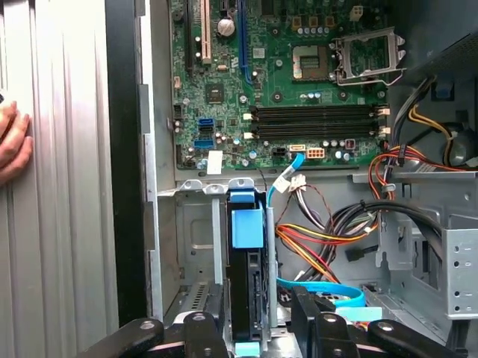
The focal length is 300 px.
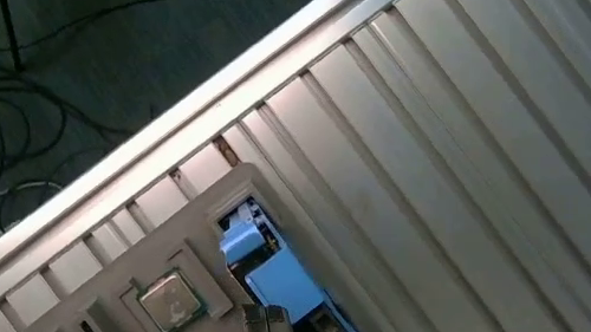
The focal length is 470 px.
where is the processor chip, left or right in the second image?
left
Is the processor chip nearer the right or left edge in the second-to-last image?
right
